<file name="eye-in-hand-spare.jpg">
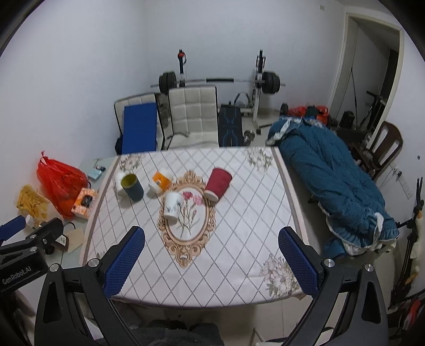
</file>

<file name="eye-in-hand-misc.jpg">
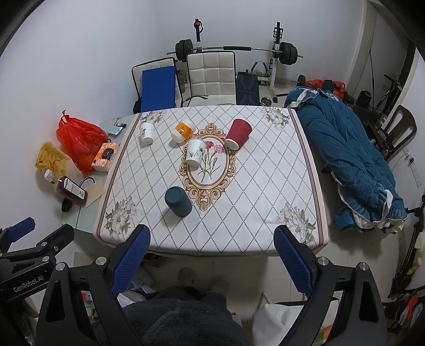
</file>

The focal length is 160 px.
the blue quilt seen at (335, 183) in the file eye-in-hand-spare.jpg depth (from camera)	1033mm.
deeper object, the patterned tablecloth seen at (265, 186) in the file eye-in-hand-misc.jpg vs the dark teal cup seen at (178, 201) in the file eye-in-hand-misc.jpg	The patterned tablecloth.
